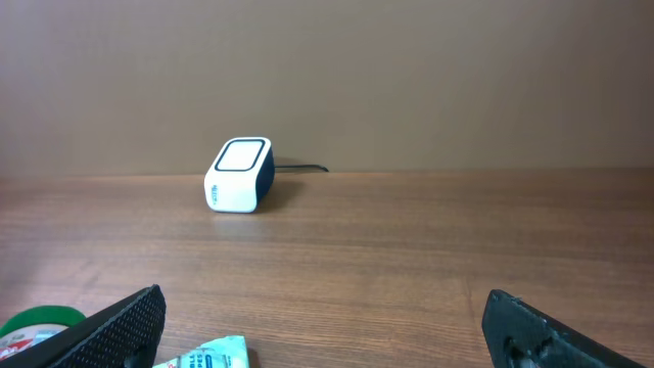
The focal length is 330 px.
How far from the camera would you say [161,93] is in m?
0.631

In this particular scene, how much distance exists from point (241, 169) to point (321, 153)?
0.558 ft

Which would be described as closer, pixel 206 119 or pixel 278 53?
pixel 278 53

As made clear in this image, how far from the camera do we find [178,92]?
2.047 ft

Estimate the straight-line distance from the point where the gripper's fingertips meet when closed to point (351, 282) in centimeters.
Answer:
28.1

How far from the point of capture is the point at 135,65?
613 millimetres

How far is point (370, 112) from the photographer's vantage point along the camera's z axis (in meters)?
0.583

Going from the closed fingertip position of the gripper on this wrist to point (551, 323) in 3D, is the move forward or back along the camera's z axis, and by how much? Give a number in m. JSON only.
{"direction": "back", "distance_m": 0.024}

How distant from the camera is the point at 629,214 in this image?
1.411 feet

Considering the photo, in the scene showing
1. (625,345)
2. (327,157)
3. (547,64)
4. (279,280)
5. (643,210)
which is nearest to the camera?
(625,345)

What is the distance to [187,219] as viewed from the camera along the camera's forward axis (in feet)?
1.741

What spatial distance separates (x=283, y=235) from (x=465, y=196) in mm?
284

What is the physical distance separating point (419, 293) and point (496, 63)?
38.6 centimetres

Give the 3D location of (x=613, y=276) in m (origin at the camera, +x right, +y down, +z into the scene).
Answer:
(0.296, 0.096, 0.336)

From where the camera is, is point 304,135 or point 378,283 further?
point 304,135

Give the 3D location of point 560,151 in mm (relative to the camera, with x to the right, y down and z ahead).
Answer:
(402, -52, 558)

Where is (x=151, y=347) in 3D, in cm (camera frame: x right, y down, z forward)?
(-4.6, 4.4, 8.8)

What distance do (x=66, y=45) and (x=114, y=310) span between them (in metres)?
0.750

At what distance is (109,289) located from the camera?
15.36 inches

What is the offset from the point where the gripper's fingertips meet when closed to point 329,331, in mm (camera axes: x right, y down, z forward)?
(5, 104, 214)

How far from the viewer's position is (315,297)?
1.143ft

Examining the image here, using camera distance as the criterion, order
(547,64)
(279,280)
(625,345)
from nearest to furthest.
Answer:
(625,345)
(279,280)
(547,64)

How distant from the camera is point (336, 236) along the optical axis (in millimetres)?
447

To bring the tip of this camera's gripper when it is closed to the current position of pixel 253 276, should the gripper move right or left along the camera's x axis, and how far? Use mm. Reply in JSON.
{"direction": "left", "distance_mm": 82}

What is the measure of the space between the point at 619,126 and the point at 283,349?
1.991 feet

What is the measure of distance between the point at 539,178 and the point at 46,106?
95.7cm

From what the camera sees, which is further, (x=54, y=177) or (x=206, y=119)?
(x=54, y=177)
